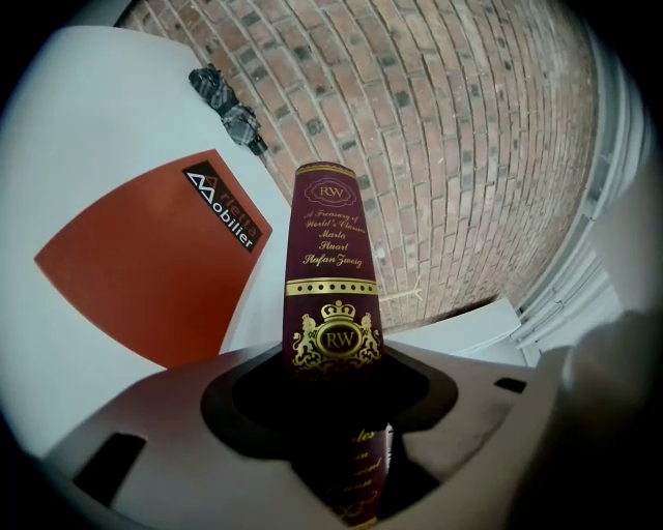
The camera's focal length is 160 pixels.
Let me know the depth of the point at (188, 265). 12.1 cm
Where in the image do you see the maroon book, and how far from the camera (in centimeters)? (329, 259), 9.3 cm
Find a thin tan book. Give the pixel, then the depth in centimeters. This photo doesn't show any thin tan book.
